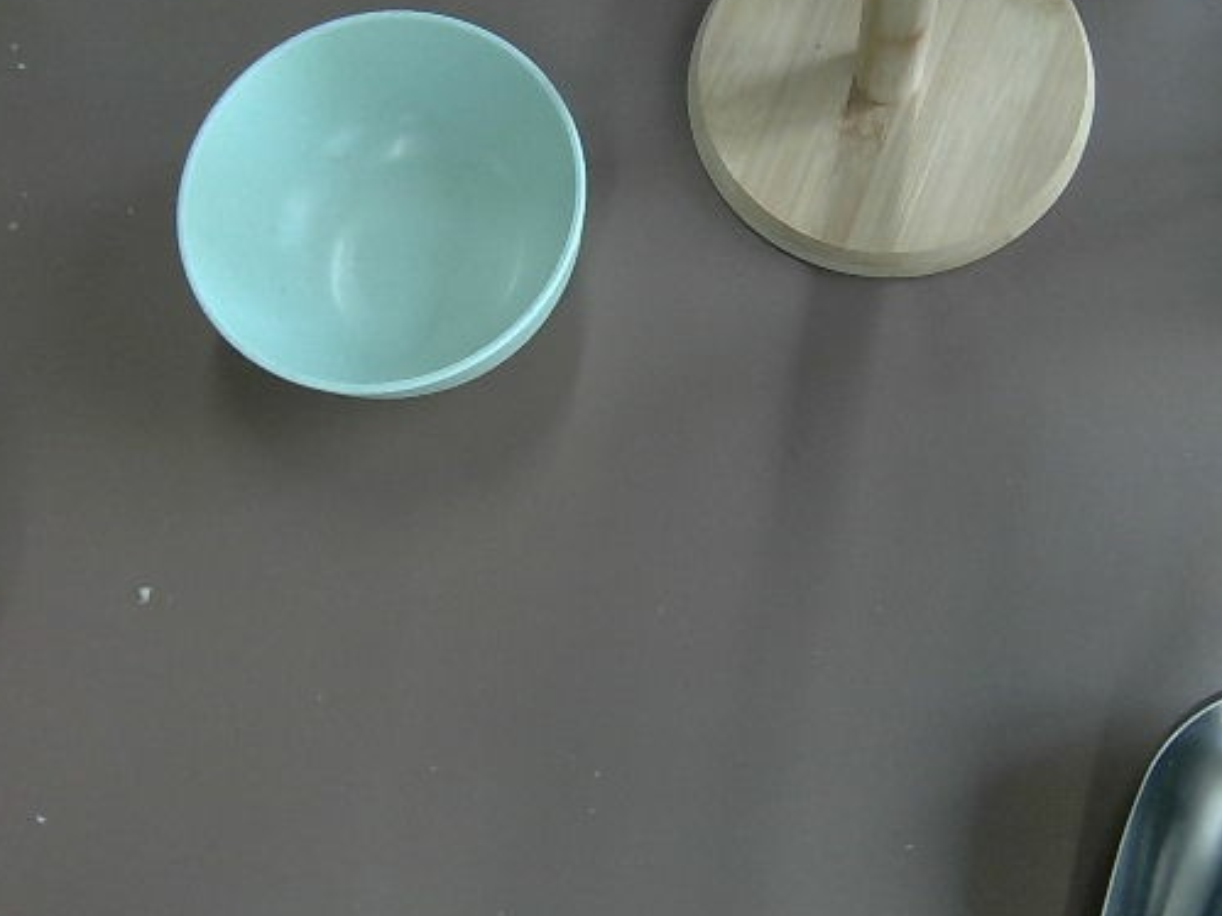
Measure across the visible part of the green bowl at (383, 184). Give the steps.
Real size: about 13.3 cm
Opposite edges: (179, 203), (584, 203)
Apparent size = 584 - 179 = 405 px
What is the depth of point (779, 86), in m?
0.418
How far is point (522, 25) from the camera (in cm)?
44.2
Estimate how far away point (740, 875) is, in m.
0.370
